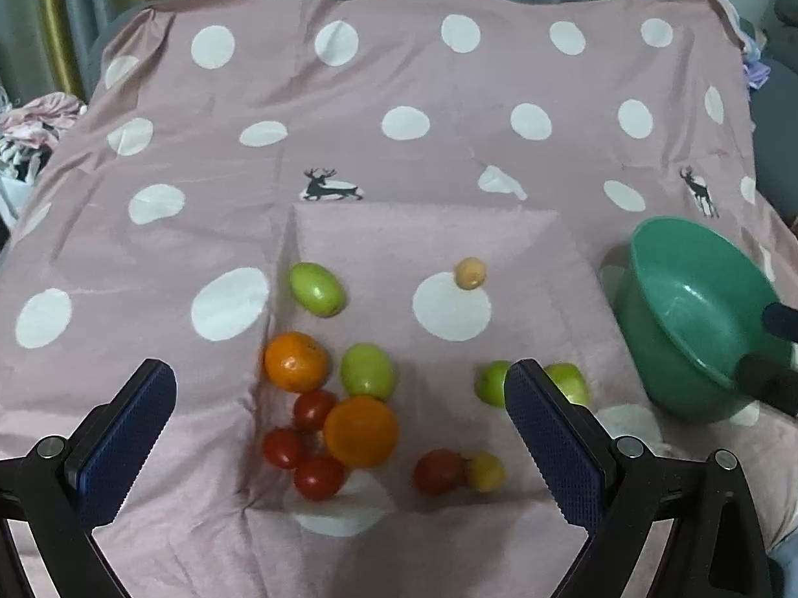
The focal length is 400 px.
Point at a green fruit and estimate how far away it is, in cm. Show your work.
Location: (318, 290)
Edges: (296, 263), (336, 313)
Apparent size = √((336 - 296)² + (313 - 263)²) = 64 px
Physical size ≈ 5.1 cm
Distance = focal length × physical size / apparent size = 400 × 5.1 / 64 = 31.9 cm
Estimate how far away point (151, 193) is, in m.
0.44
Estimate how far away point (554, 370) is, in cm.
24.4
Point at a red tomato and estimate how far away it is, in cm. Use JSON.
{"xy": [321, 474], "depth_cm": 20.5}
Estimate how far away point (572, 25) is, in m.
0.54
